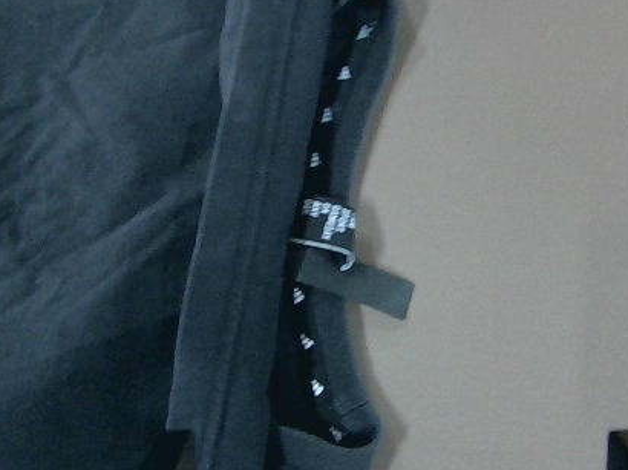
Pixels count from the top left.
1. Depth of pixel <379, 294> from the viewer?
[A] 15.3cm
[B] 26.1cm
[B]
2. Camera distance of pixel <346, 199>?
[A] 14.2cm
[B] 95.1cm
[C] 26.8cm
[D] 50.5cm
[C]
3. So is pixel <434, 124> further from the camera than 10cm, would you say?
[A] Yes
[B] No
[A]
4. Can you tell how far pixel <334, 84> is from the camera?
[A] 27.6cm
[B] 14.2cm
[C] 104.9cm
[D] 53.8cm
[A]
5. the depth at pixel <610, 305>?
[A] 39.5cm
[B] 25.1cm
[B]
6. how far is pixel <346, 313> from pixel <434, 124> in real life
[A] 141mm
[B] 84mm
[B]
